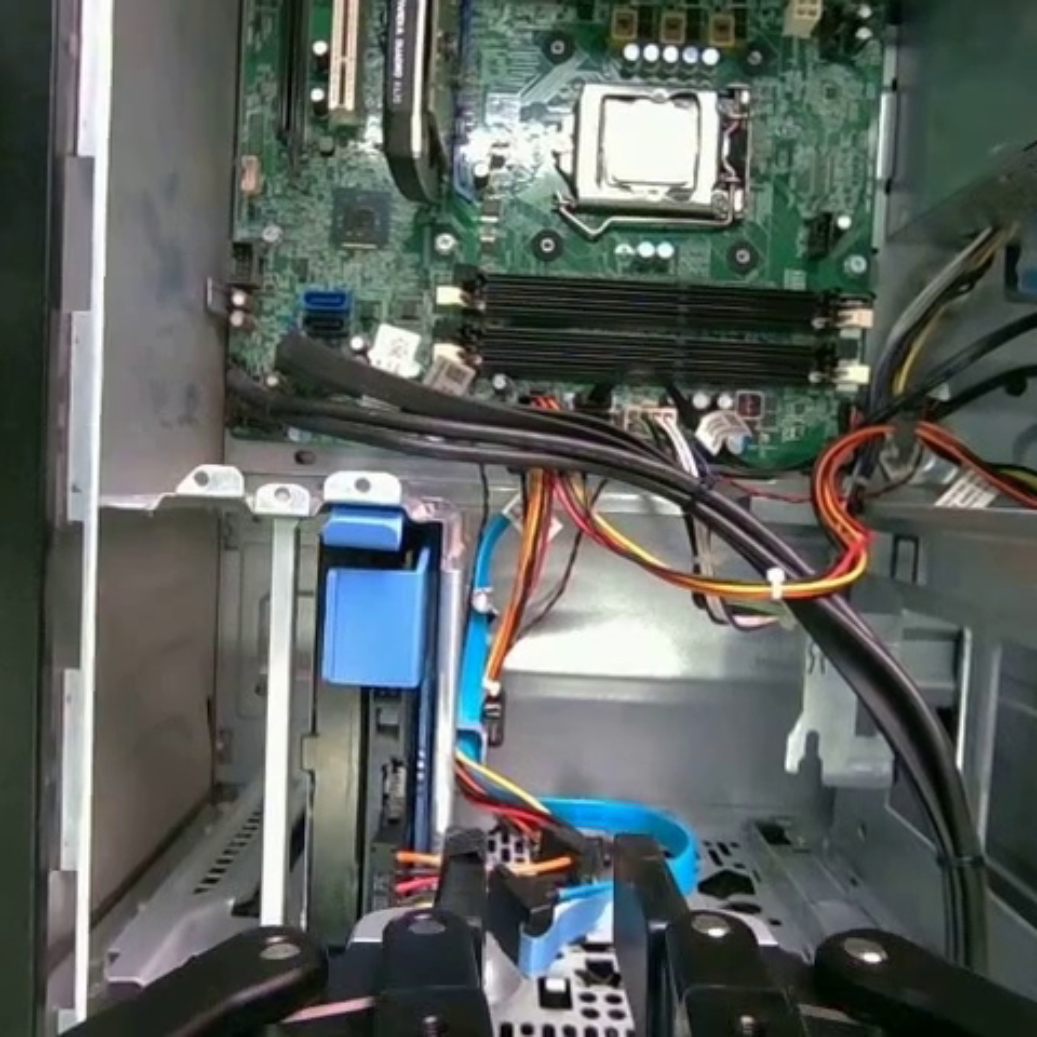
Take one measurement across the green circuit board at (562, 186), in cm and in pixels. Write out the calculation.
True span ≈ 24.6 cm
Opposite edges: (236, 186), (876, 186)
Apparent span = 876 - 236 = 640 px
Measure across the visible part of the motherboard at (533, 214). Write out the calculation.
True span ≈ 24.5 cm
Opposite edges: (237, 194), (871, 237)
Apparent span = sqrt((871 - 237)^2 + (237 - 194)^2) = 635 px
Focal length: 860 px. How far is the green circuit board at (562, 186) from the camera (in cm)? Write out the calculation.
Depth = focal length * true span / apparent span = 860 * 24.6 / 640 = 33.1 cm
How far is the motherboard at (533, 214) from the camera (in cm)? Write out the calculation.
Depth = focal length * true span / apparent span = 860 * 24.5 / 635 = 33.2 cm
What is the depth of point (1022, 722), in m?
0.295
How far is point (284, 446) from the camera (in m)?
0.339
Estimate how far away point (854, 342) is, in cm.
31.0
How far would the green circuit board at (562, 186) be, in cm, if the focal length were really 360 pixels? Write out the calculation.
Depth = focal length * true span / apparent span = 360 * 24.6 / 640 = 13.8 cm
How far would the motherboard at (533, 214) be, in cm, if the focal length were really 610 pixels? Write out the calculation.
Depth = focal length * true span / apparent span = 610 * 24.5 / 635 = 23.5 cm
